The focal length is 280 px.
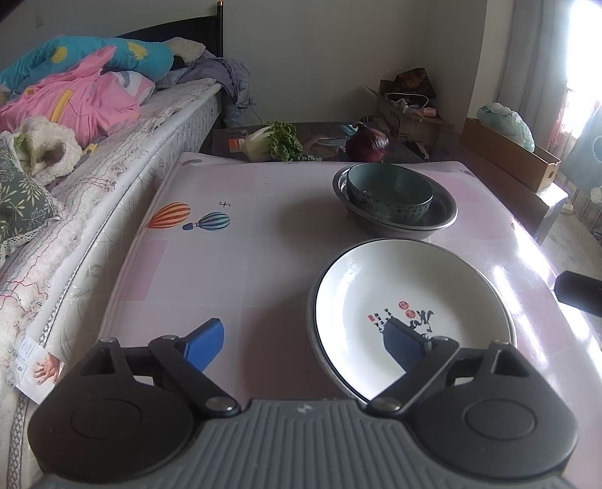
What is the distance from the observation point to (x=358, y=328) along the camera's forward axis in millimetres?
237

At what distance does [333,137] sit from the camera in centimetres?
75.4

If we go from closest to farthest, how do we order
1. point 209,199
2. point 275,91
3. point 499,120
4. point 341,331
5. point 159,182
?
point 341,331, point 209,199, point 159,182, point 499,120, point 275,91

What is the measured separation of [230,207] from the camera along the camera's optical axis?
1.258 ft

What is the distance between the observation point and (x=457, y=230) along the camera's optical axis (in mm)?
374

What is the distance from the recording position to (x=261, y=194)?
41.1 centimetres

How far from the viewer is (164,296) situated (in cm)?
26.4

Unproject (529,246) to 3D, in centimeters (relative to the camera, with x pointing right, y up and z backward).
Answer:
(37.2, 1.5, -35.3)

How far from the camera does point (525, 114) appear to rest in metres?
1.017

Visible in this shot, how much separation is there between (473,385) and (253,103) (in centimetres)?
191.3

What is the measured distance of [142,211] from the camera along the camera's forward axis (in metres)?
0.531

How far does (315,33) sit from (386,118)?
2.385 ft

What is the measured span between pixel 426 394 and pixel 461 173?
0.607m

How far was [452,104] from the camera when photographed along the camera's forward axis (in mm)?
1292

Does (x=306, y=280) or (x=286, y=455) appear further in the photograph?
(x=306, y=280)

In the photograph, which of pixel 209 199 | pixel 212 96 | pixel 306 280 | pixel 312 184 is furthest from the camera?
pixel 212 96

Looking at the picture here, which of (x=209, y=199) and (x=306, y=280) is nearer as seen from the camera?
(x=306, y=280)

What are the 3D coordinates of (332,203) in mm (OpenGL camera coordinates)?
(41, 75, -399)

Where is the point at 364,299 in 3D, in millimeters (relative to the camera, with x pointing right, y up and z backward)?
(58, -42, -262)

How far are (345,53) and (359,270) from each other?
5.814 ft

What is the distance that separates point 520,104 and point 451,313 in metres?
1.561

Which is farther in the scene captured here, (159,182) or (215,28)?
(215,28)

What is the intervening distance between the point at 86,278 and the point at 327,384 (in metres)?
0.367
